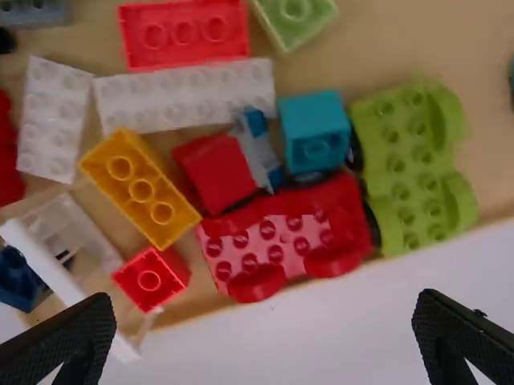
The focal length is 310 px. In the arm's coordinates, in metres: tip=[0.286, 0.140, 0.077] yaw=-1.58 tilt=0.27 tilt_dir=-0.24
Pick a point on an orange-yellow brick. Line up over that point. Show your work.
Orange-yellow brick: at (140, 188)
Where the gripper would land: (255, 228)
Error right in the picture ≈ -0.063 m
Error up in the picture ≈ 0.023 m
Picture right, in the arm's axes = (cos(yaw), sin(yaw)) = (cos(-1.58), sin(-1.58)) = (-0.009, -1.000)
Picture up, in the arm's axes = (-sin(yaw), cos(yaw)) = (1.000, -0.009)
Move = error right * picture right + error up * picture up = -0.063 * (-0.009, -1.000) + 0.023 * (1.000, -0.009) = (0.024, 0.063) m
New position = tip + move = (0.286, 0.140) + (0.024, 0.063) = (0.310, 0.203) m
Length of the move = sqrt(0.024^2 + 0.063^2) = 0.067 m
Lined up to begin with (within 0.02 m)? 0.067 >= 0.02, so no
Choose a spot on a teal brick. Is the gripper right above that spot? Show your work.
Teal brick: at (313, 132)
Where the gripper would land: (255, 228)
Error right in the picture ≈ 0.029 m
Error up in the picture ≈ 0.052 m
Picture right, in the arm's axes = (cos(yaw), sin(yaw)) = (cos(-1.58), sin(-1.58)) = (-0.009, -1.000)
Picture up, in the arm's axes = (-sin(yaw), cos(yaw)) = (1.000, -0.009)
Move = error right * picture right + error up * picture up = 0.029 * (-0.009, -1.000) + 0.052 * (1.000, -0.009) = (0.052, -0.029) m
New position = tip + move = (0.286, 0.140) + (0.052, -0.029) = (0.338, 0.111) m
Length of the move = sqrt(0.052^2 + (-0.029)^2) = 0.060 m
Lined up (within 0.02 m)? 0.060 >= 0.02, so no
